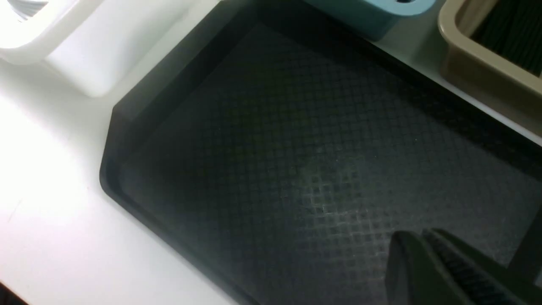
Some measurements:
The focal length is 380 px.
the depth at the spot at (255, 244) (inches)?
Around 14.4 in

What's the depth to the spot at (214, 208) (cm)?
Around 37.8 cm

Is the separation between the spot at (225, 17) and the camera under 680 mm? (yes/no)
Yes

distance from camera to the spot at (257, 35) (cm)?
Around 44.7 cm

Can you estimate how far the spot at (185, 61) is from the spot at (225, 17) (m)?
Around 0.070 m

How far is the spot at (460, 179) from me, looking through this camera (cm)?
Around 39.1 cm

